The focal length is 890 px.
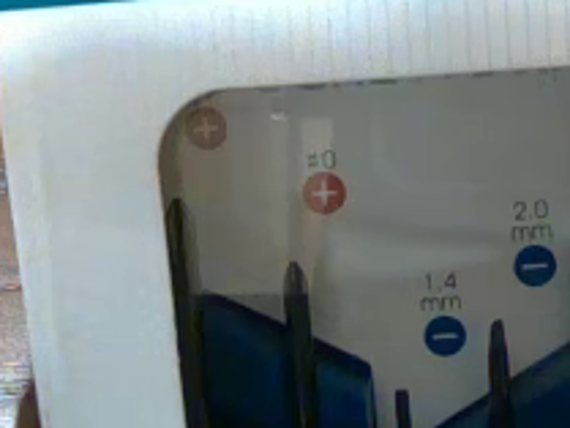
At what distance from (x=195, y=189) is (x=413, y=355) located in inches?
0.93

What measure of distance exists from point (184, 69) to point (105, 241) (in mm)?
15

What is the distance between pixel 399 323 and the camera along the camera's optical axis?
7.8 centimetres

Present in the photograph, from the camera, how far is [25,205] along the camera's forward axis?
75 mm

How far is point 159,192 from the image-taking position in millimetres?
73

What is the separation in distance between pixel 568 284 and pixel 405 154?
0.018m

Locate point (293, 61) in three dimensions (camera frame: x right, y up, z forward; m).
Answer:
(0.001, 0.012, 0.070)

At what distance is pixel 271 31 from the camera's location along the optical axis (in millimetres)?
70

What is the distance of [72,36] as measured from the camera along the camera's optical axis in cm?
7.2

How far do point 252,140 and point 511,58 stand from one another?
23mm

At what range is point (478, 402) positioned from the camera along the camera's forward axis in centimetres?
7.7

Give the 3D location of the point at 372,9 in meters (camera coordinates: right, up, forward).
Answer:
(0.007, 0.016, 0.068)

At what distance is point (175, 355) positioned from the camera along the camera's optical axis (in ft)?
0.247

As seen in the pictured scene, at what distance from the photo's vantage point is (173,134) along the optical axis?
73 millimetres

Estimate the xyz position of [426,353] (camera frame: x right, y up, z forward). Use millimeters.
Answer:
(13, -12, 78)

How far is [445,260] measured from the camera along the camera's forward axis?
0.076 metres

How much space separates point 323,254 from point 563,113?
24 mm
